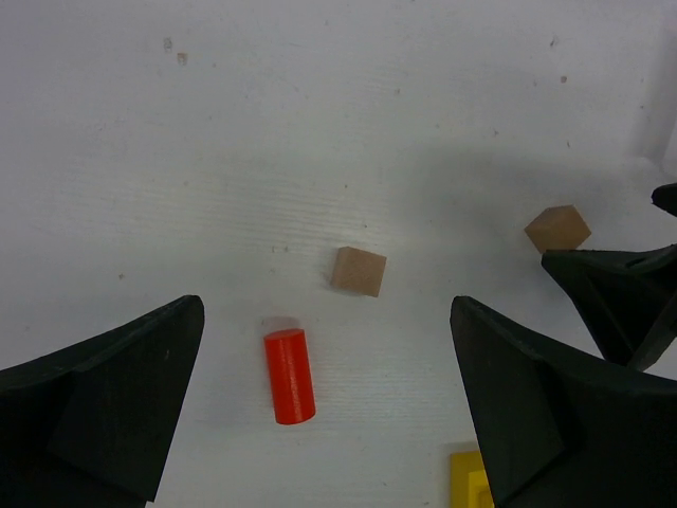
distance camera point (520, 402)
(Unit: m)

0.093 m.

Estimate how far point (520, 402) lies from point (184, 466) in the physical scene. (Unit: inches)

8.6 in.

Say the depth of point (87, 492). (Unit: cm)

8.4 cm.

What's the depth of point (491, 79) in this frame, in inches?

11.2 in.

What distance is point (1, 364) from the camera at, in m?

0.221 m.

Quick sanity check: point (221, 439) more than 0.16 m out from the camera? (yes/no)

Yes.

